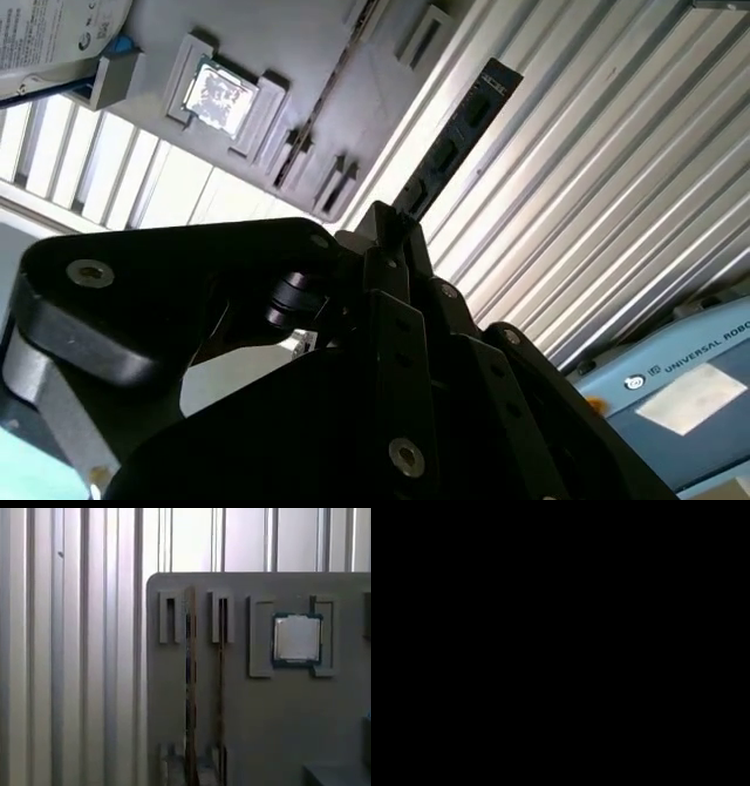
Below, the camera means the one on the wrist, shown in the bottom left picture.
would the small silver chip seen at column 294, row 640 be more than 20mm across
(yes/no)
yes

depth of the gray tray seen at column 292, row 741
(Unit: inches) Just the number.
12.9

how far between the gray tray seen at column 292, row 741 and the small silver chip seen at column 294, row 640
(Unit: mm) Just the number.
76

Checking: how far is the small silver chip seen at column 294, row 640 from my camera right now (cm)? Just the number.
31.2

